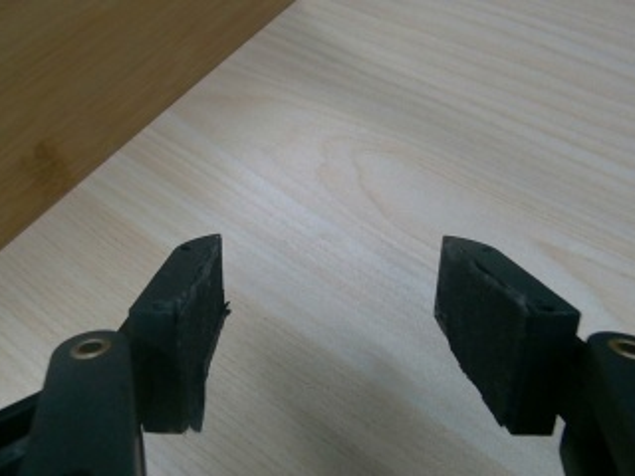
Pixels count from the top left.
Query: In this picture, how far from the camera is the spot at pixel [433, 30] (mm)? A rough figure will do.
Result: 203
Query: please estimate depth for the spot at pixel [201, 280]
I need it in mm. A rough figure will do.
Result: 78
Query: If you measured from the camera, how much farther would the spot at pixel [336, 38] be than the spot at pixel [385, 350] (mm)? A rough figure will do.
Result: 71
